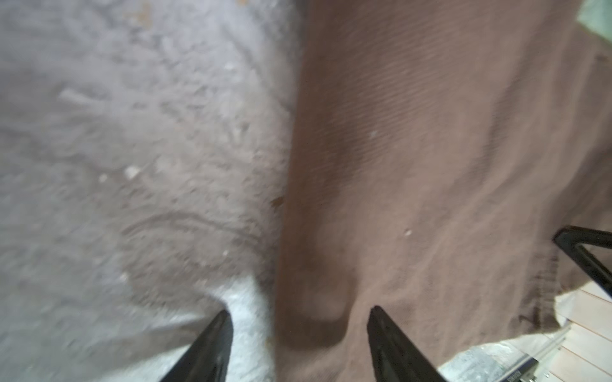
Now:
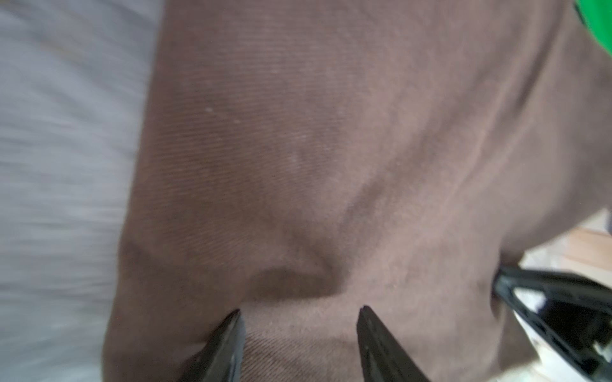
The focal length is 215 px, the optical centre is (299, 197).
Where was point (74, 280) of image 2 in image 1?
[223, 213]
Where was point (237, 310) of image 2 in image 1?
on the gripper
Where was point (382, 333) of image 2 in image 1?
on the gripper
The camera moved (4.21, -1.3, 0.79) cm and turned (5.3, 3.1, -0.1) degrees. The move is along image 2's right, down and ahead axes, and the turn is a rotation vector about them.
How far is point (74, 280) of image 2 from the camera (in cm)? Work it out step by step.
Same point in image 1: (223, 213)
Lens distortion: small
Without the rotation = (223, 213) rotated by (-5.3, -3.1, 0.1) degrees = (209, 234)
Parallax in x = 209 − 74 = 135 px
Pixels from centre = 209 − 299 = -90 px
Depth = (focal length × move right − pixels from centre × move ahead) / parallax = (215 × 4.21 − (-90) × 0.79) / 135 = (905.15 − (-71.1)) / 135 = 976.25 / 135 = 7.2 cm
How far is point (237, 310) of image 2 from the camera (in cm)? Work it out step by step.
Same point in image 1: it moves with the camera, so can't triangulate
Depth by eye ≈ 9.1 cm
